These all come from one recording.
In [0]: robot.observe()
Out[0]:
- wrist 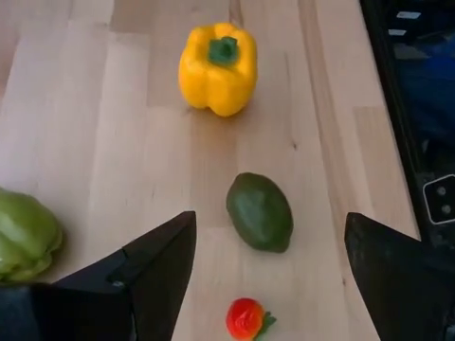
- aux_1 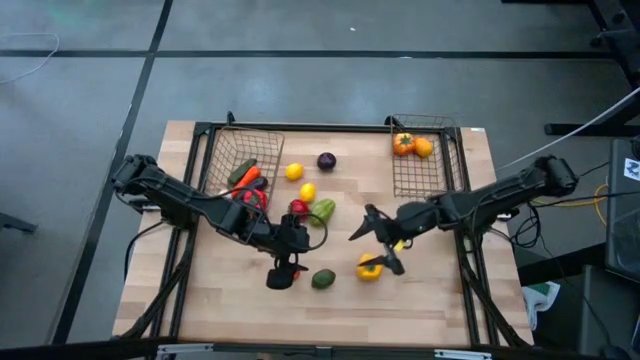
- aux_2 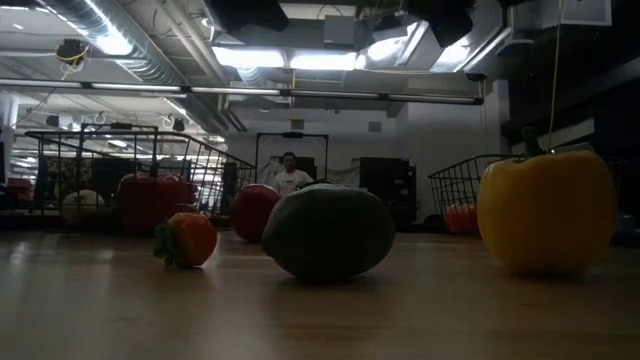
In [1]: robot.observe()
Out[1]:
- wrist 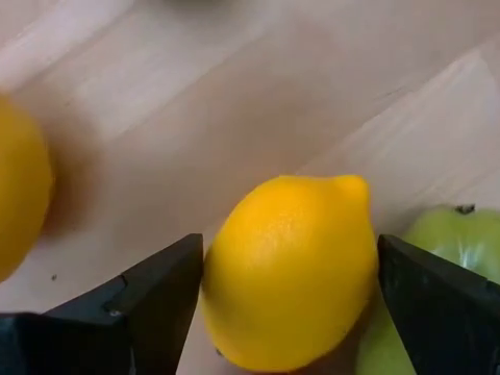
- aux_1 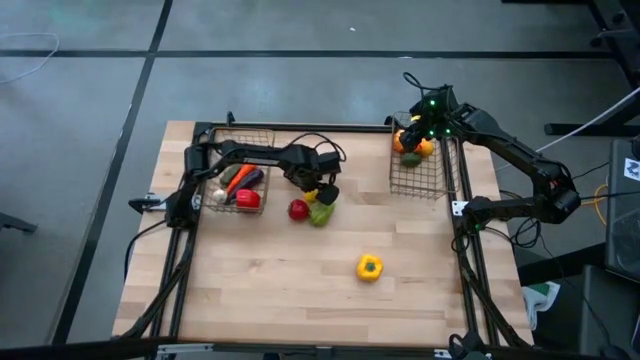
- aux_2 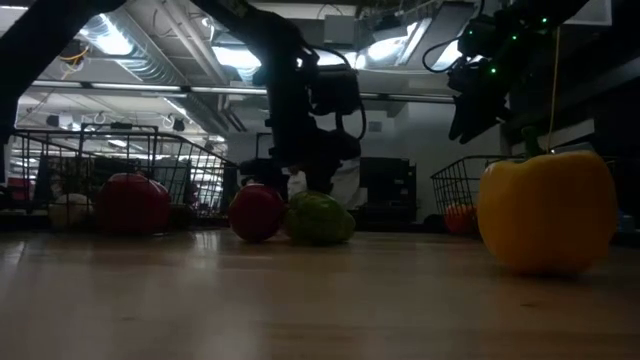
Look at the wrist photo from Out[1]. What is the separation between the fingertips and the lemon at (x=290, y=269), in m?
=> 0.019 m.
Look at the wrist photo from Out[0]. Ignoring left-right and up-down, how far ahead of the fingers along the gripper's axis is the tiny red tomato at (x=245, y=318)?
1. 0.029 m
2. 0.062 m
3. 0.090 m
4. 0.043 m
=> 3.
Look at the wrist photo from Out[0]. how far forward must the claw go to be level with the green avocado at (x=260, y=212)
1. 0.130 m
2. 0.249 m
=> 1.
